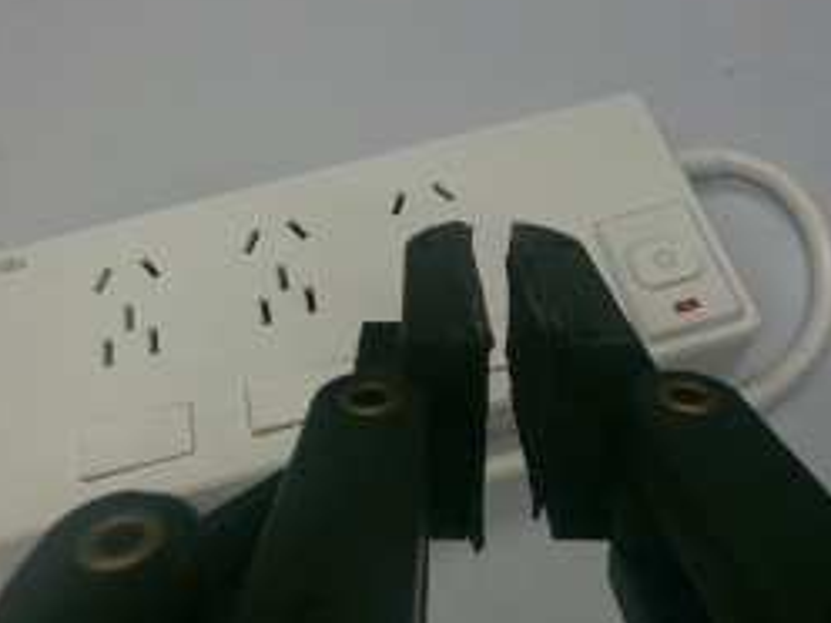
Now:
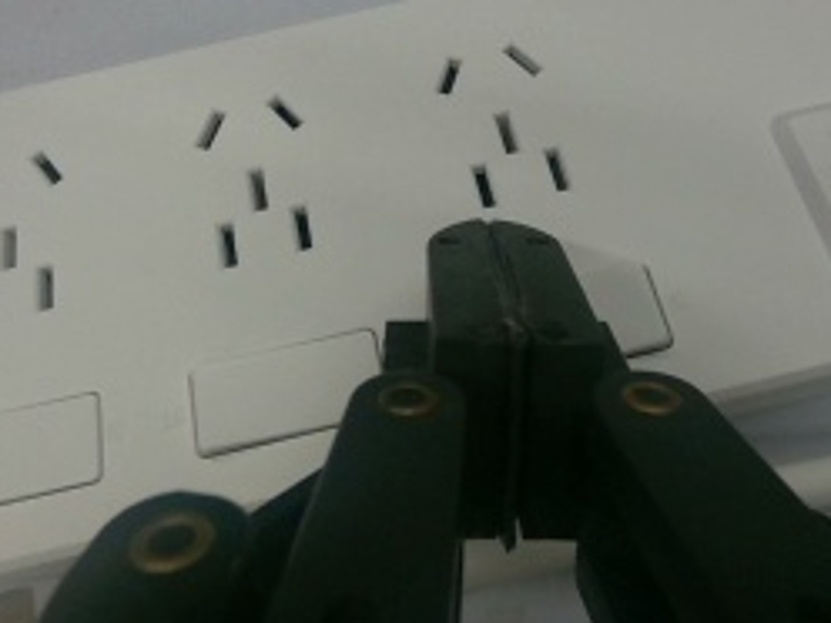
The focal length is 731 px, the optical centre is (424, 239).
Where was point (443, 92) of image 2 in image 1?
[395, 213]
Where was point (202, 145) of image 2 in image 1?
[246, 251]
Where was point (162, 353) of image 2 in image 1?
[228, 376]
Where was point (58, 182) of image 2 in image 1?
[157, 276]
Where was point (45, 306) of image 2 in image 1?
[154, 352]
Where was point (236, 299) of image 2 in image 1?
[271, 344]
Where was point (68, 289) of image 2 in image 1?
[168, 341]
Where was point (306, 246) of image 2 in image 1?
[313, 310]
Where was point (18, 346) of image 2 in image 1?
[139, 376]
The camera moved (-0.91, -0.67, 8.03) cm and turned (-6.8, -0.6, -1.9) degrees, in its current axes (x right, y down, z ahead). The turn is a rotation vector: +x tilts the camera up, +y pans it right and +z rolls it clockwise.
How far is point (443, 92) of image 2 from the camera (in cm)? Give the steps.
Same point in image 1: (395, 213)
Lens distortion: small
Corrected for the turn = (395, 213) rotated by (6.8, 0.6, 1.9) degrees = (405, 125)
Parallax in x = 405 − 443 = -38 px
Pixels from centre = 405 − 424 = -19 px
Depth = (focal length × move right − pixels from centre × move ahead) / parallax = (731 × (-0.91) − (-19) × 8.03) / (-38) = (-665.21 − (-152.57)) / (-38) = -512.64 / (-38) = 13.5 cm
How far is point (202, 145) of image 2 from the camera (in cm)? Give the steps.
Same point in image 1: (246, 251)
Lens distortion: small
Corrected for the turn = (246, 251) rotated by (6.8, 0.6, 1.9) degrees = (254, 158)
Parallax in x = 254 − 202 = 52 px
Pixels from centre = 254 − 424 = -170 px
Depth = (focal length × move right − pixels from centre × move ahead) / parallax = (731 × (-0.91) − (-170) × 8.03) / 52 = (-665.21 − (-1365.1)) / 52 = 699.89 / 52 = 13.5 cm
